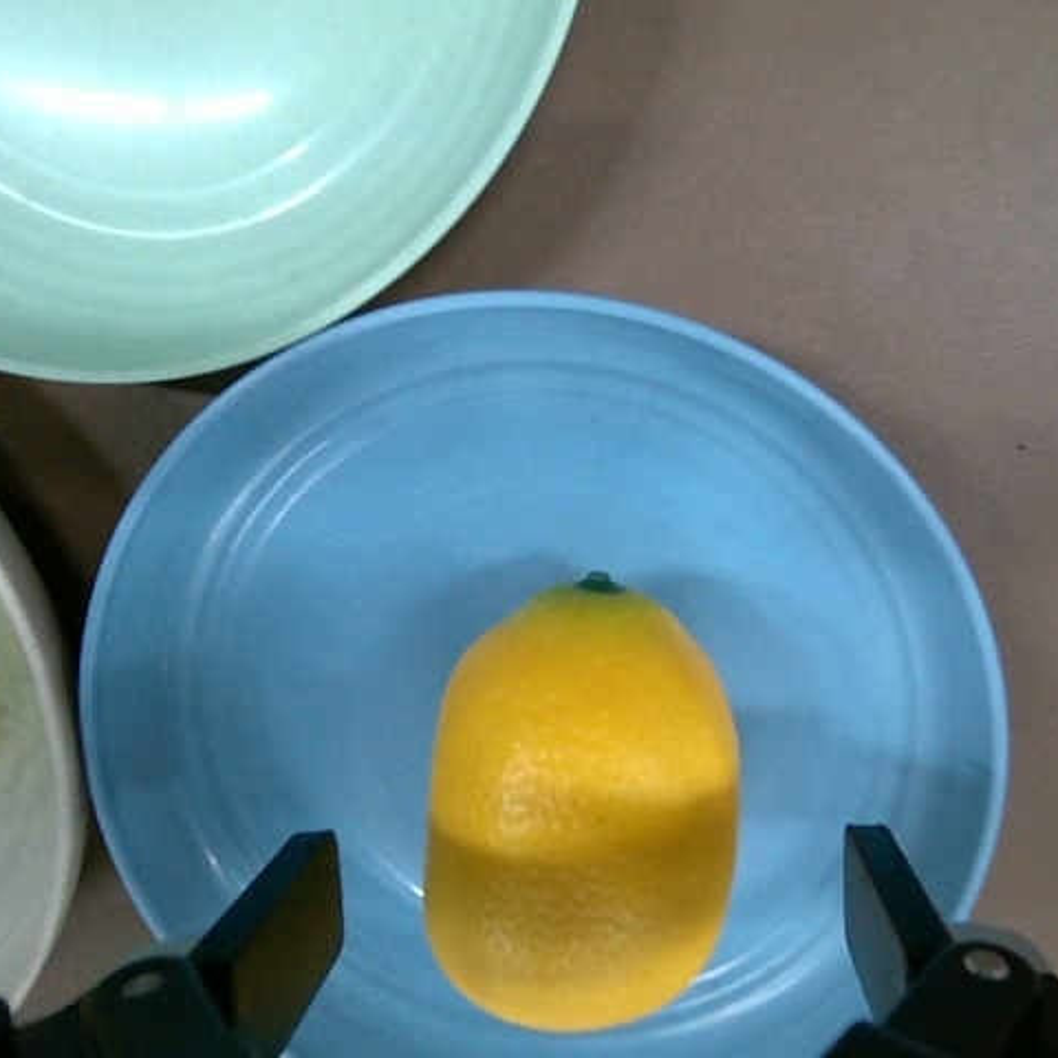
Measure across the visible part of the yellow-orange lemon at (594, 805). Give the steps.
True span ≈ 5.6 cm
Edge pixels: (430, 794), (740, 815)
Apparent span = √((740 - 430)² + (815 - 794)²) = 311 px
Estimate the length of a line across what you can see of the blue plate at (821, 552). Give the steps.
True span ≈ 18.6 cm
Edge pixels: (82, 674), (1001, 674)
Apparent span = 1001 - 82 = 919 px
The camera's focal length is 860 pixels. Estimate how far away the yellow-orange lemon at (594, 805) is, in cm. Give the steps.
Depth = focal length × true span / apparent span = 860 × 5.6 / 311 = 15.5 cm
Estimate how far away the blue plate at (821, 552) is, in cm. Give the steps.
Depth = focal length × true span / apparent span = 860 × 18.6 / 919 = 17.4 cm
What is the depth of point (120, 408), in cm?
19.4
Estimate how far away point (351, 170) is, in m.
0.165
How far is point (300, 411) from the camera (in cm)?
16.9
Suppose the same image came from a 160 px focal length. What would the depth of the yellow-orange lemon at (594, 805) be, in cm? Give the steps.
Depth = focal length × true span / apparent span = 160 × 5.6 / 311 = 2.9 cm
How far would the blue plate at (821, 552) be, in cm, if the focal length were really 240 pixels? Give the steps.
Depth = focal length × true span / apparent span = 240 × 18.6 / 919 = 4.9 cm
